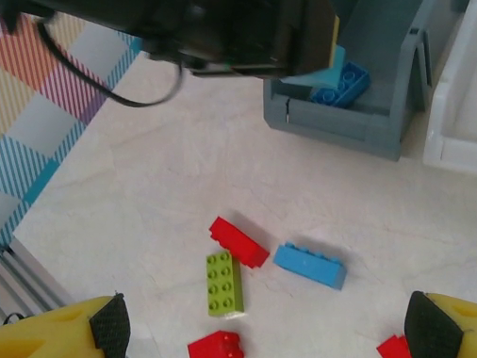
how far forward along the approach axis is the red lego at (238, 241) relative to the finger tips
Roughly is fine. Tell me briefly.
Approx. 25 centimetres.
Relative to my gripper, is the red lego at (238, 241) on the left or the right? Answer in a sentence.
The answer is left.
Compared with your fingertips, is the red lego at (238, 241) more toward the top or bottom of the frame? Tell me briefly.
The red lego at (238, 241) is closer to the top edge than the fingertips.
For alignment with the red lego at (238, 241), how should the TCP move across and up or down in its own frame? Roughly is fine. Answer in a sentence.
It's 3 centimetres left and 16 centimetres down.
